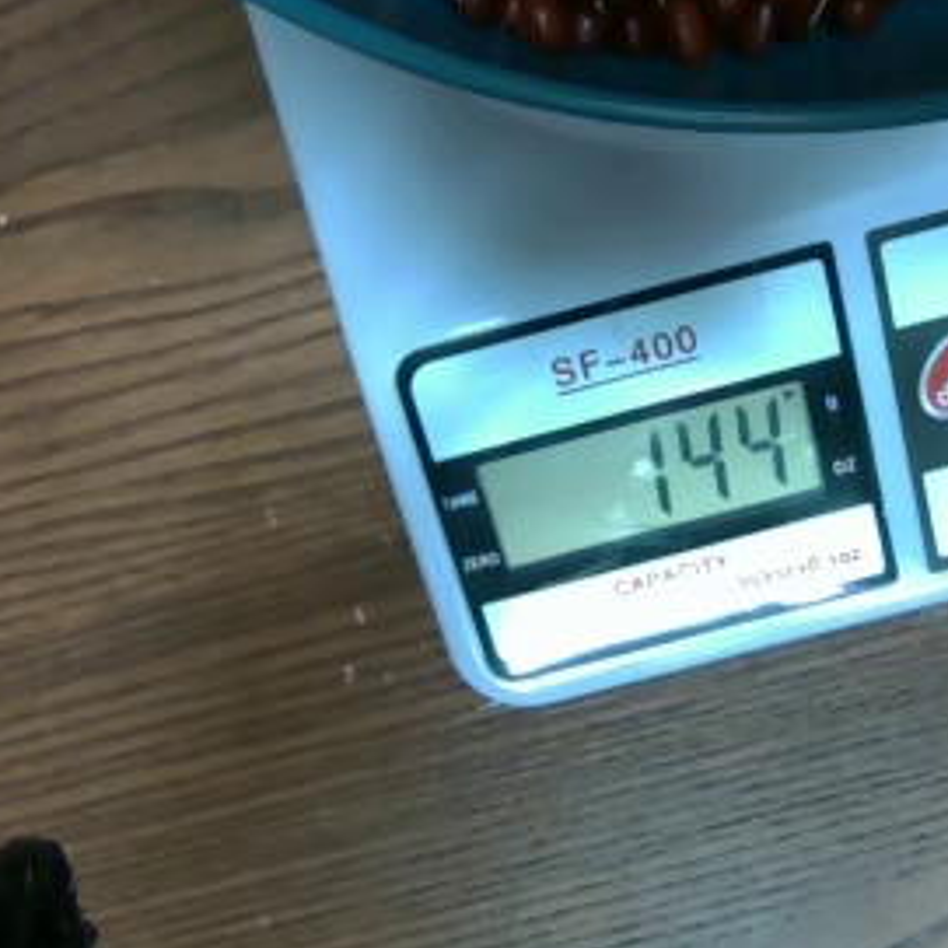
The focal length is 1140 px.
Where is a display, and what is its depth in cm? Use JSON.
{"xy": [697, 463], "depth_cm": 17.9}
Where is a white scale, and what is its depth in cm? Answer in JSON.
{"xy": [799, 383], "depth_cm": 17.6}
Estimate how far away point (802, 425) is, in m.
0.178
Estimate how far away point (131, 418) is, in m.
0.192
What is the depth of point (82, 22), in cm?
18.1
